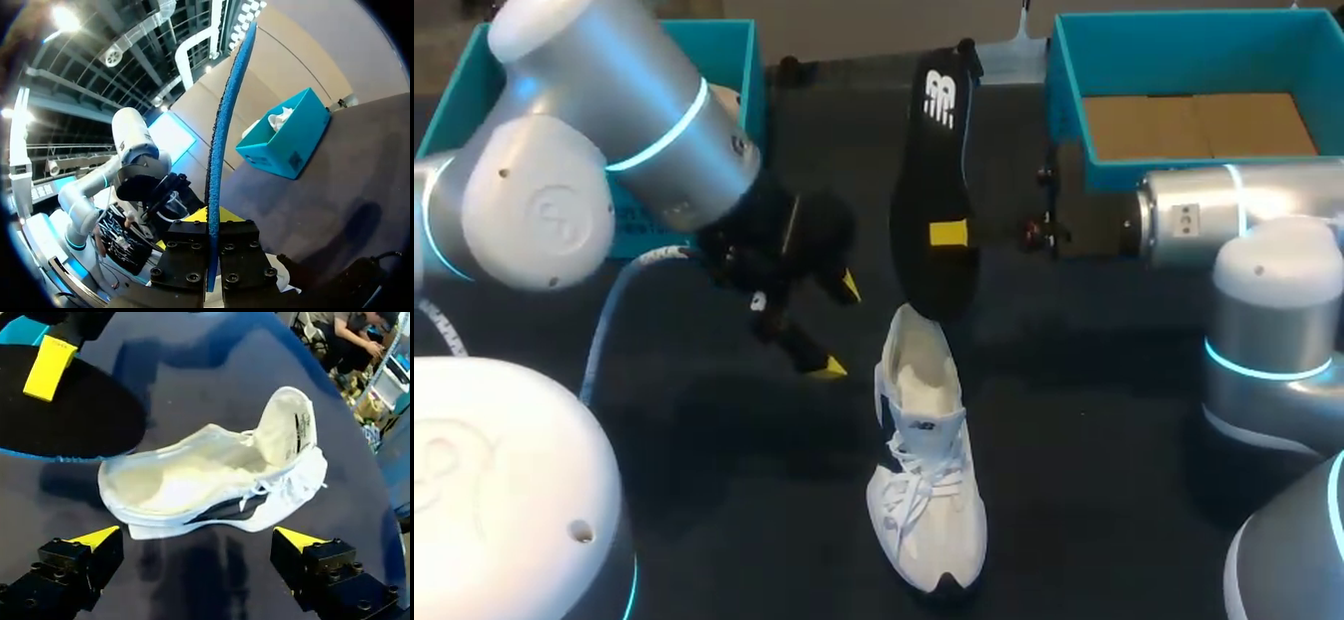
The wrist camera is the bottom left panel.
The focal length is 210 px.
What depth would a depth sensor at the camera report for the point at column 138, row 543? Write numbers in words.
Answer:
Twenty-five centimetres.
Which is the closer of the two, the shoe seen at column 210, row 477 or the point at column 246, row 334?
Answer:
The shoe seen at column 210, row 477.
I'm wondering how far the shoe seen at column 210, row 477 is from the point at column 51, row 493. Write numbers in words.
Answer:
Twenty-five centimetres.
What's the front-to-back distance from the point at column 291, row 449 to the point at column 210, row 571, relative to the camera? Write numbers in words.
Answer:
Seven centimetres.
